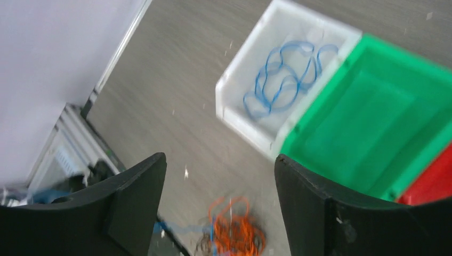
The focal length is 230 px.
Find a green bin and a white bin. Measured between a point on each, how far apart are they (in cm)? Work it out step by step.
Green bin: at (371, 133), depth ≈ 30.0 cm
White bin: at (289, 22), depth ≈ 31.3 cm
Difference across the image ≈ 18.3 cm
Depth difference = 31.3 - 30.0 = 1.3 cm
Straight-line distance = √(difference across the image² + depth difference²) = √(18.3² + 1.3²) = 18.3 cm
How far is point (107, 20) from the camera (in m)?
0.562
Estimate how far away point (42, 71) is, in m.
0.530
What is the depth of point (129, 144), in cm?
50.2
